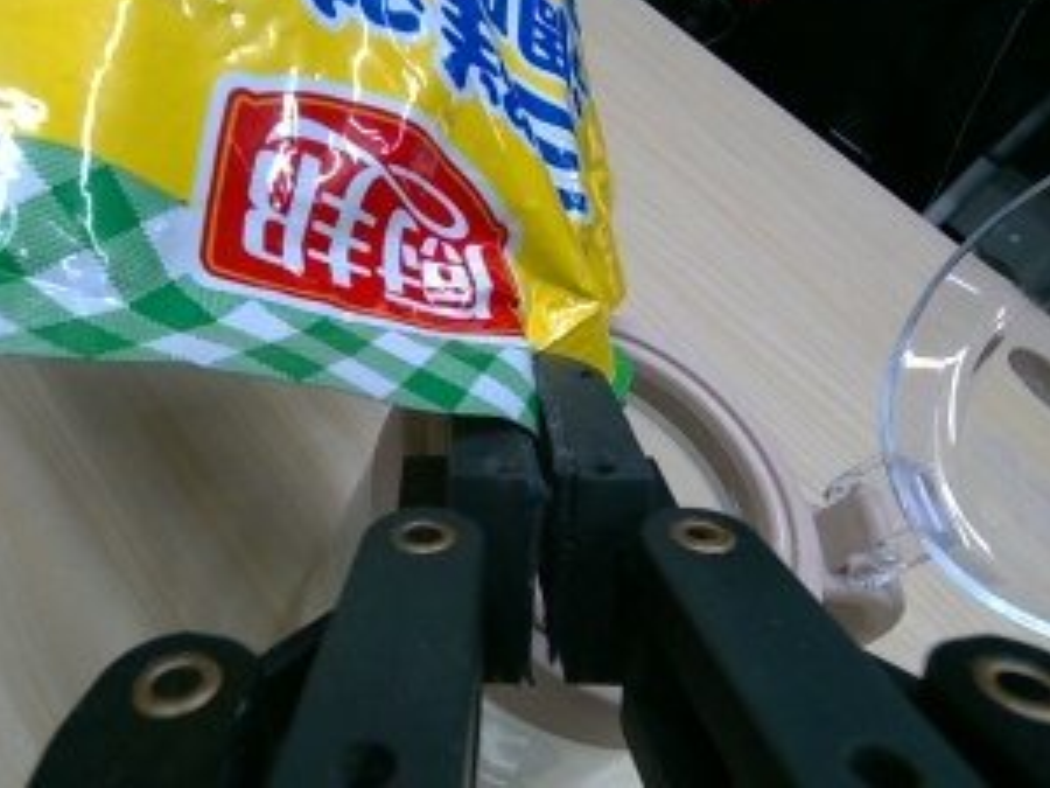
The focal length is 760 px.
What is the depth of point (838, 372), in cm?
34.4
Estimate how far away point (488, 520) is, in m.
0.079
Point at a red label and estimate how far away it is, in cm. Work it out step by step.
Pixel: (355, 225)
Opposite edges: (352, 308), (393, 113)
Apparent size = sqrt((393 - 352)**2 + (308 - 113)**2) = 199 px
Physical size ~ 2.3 cm
Distance from the camera = focal length * physical size / apparent size = 760 * 2.3 / 199 = 8.8 cm
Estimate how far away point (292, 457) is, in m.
0.218
